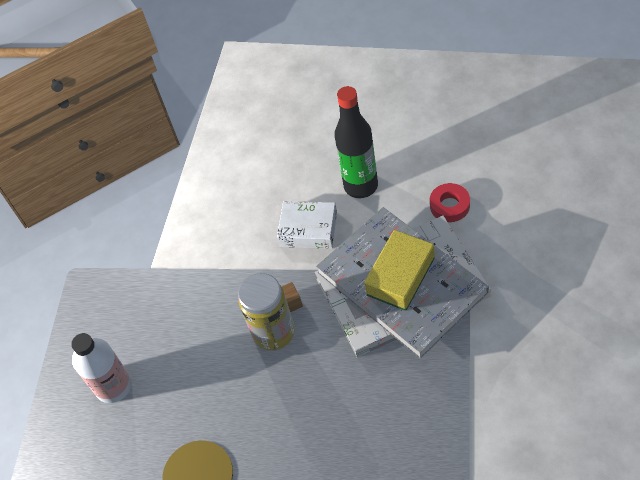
If you measured straight from the sponge at (399, 270) to the jar at (266, 311) with a ruler, what would you get? 0.21 m.
What depth does the camera see the sponge at (399, 270) at? 1.42 m.
Please determine how far apart the bottle at (100, 368) and point (174, 70) are. 1.92 m.
Depth to the jar at (266, 311), please. 1.37 m.
